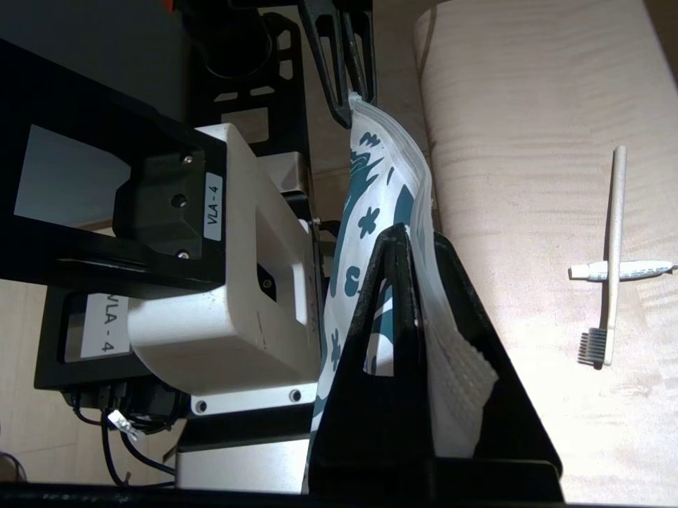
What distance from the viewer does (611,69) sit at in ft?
1.24

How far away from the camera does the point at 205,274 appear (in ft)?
0.80

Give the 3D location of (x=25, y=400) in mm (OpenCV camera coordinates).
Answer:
(-831, 391, 1278)

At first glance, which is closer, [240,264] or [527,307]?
[240,264]

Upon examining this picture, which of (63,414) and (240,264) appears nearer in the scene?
(240,264)

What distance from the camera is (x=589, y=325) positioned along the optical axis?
0.32 metres

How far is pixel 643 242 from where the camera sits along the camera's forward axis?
32.6 centimetres

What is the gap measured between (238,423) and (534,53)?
442mm

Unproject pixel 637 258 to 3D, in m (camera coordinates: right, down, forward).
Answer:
(0.222, 0.003, 0.324)

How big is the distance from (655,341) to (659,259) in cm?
6.0

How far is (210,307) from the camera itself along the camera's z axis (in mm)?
250

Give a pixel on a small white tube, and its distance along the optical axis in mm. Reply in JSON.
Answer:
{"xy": [626, 271], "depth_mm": 313}

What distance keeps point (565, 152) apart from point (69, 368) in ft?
1.66

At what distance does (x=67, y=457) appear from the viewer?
119.2 centimetres

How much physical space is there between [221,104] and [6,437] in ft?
3.87

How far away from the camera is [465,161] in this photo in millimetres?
385

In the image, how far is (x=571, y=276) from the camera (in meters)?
0.33

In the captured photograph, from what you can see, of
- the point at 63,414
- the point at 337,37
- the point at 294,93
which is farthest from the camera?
the point at 63,414
